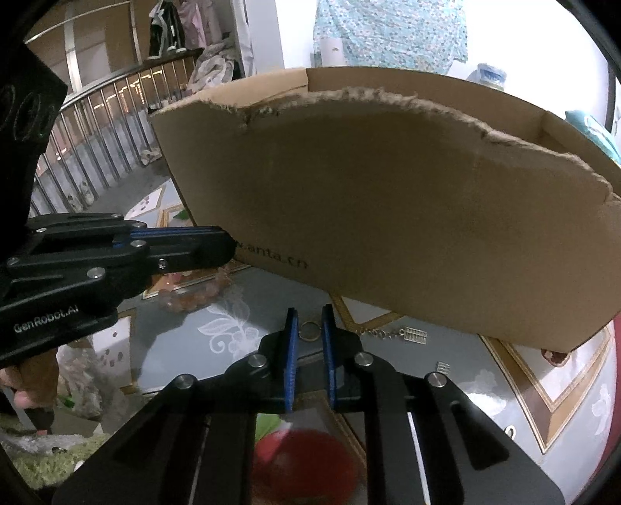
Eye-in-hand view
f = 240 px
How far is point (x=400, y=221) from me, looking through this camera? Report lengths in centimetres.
8.6 cm
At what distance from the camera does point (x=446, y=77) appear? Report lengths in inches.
6.8 in
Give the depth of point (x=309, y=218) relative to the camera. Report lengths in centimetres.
10.6 cm
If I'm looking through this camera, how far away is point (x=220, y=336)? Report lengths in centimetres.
13.4 cm
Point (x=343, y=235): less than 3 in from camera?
no
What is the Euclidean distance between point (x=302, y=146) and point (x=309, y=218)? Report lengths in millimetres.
35 mm
